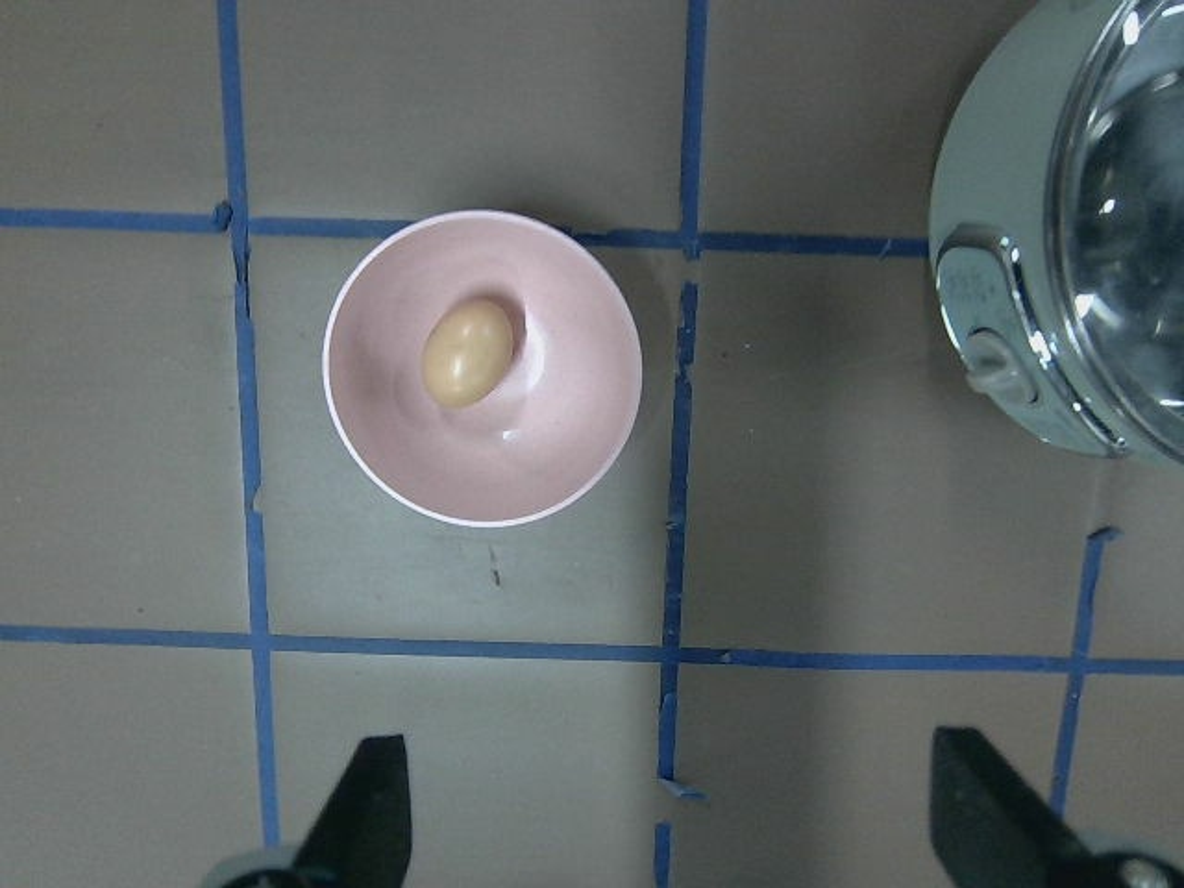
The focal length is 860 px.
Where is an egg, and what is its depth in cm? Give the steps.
Position in the image: (467, 359)
Endpoints: (428, 393), (506, 314)
Size in the image = sqrt((506 - 428)^2 + (393 - 314)^2) = 111 px
Physical size ≈ 5.7 cm
Distance from the camera = focal length * physical size / size in the image = 860 * 5.7 / 111 = 44.2 cm
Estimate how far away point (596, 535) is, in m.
0.488
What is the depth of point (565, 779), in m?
0.520
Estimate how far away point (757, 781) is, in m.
0.520
